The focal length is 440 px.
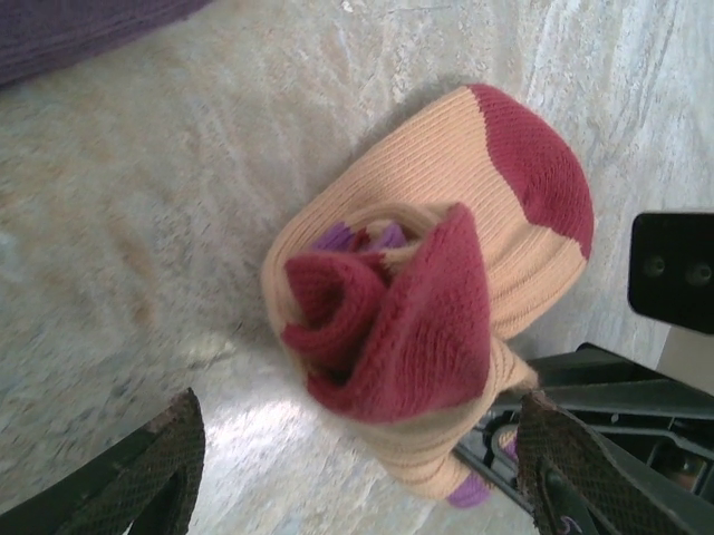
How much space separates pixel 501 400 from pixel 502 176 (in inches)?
2.97

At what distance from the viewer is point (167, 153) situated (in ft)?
0.327

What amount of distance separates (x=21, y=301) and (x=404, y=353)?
3.06 inches

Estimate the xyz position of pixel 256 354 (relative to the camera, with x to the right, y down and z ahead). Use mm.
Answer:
(-27, 23, 117)

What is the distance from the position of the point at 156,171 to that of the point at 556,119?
175 millimetres

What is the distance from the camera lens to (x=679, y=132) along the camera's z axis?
0.291 metres

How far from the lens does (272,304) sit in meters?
0.107

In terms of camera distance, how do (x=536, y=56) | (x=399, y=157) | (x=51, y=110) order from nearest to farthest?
(x=51, y=110) < (x=399, y=157) < (x=536, y=56)

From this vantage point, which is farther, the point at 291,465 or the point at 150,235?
the point at 291,465

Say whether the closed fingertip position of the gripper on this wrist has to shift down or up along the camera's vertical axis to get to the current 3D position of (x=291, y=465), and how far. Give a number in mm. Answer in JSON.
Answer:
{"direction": "down", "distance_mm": 24}

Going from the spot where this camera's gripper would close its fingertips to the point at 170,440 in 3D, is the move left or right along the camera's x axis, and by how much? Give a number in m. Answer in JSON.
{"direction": "left", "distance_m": 0.035}

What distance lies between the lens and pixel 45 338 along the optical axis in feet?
0.290

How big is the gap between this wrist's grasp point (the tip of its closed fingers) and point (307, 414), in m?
0.037

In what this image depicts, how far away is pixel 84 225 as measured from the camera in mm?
91

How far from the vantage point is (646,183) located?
264 millimetres

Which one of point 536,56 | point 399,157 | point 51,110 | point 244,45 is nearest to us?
point 51,110

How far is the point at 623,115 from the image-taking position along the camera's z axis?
23.8cm

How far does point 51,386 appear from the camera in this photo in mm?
90

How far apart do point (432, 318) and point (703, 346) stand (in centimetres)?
12.5

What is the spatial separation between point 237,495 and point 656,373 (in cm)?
14.5

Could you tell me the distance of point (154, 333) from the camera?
101 mm

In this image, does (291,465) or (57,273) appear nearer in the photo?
(57,273)

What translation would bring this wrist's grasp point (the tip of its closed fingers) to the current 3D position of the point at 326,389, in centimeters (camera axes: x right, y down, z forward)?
(-0.8, -0.7, 0.0)

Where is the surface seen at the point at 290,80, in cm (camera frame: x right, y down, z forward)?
(-1.7, -5.1, 11.7)

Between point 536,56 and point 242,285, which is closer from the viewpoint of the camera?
point 242,285

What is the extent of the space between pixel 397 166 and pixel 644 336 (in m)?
0.240

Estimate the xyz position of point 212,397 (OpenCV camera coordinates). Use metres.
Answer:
(-0.036, 0.032, 0.110)
